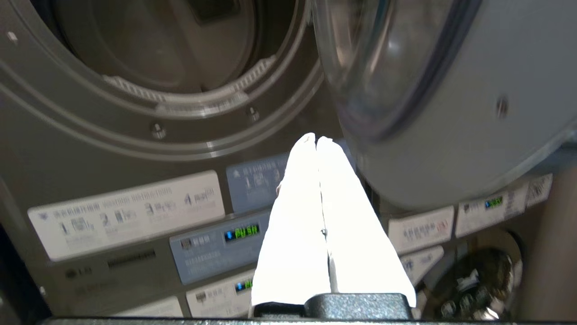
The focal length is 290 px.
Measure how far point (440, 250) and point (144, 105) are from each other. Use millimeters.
820 mm.
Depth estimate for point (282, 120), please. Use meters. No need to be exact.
0.55 m.
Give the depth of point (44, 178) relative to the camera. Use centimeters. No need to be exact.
42 cm.
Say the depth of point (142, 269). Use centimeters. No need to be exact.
53 cm.
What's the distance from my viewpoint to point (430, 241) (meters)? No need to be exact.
0.80 m.
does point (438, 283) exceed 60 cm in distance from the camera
Yes.
